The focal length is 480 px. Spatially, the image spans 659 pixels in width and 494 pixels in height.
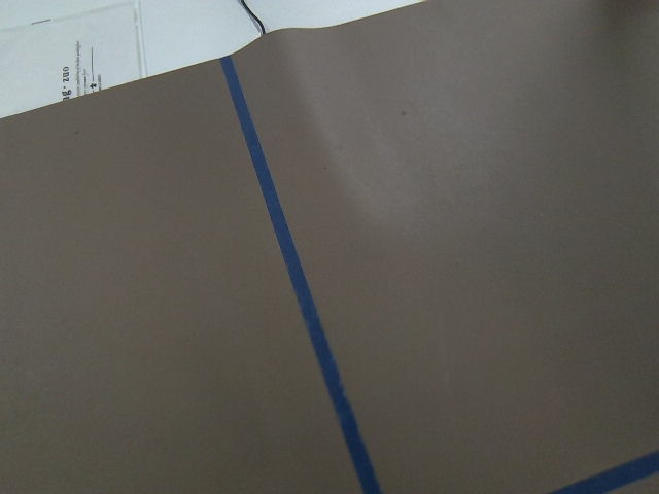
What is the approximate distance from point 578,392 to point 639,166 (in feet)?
0.587

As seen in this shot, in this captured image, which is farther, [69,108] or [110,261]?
[69,108]

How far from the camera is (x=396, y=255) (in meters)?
0.331

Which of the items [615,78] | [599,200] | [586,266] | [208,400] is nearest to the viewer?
[208,400]

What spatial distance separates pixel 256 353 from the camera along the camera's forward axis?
308mm

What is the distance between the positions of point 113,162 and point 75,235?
0.218 ft

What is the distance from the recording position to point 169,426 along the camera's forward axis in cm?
29.3

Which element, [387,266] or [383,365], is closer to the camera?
[383,365]

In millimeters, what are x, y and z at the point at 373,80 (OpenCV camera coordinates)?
(36, -141, 399)

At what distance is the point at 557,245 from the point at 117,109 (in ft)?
1.186

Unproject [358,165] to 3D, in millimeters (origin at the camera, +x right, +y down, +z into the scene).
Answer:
(22, -65, 364)

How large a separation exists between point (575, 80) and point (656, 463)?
0.285 metres

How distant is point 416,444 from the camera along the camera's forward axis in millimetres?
280

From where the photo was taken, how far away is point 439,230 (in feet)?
1.107

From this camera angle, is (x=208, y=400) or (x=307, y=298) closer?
(x=208, y=400)

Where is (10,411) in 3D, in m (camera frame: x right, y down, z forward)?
(-0.203, 0.103, 0.302)

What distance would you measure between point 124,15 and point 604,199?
0.589 metres

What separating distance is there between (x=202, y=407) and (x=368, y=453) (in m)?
0.105

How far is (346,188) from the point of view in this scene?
356mm

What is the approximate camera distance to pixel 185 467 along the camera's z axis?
0.283 m

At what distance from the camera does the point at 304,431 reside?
0.287 meters

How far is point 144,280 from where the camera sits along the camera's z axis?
0.335 meters

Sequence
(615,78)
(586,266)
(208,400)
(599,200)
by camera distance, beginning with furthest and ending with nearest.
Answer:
(615,78) > (599,200) > (586,266) > (208,400)
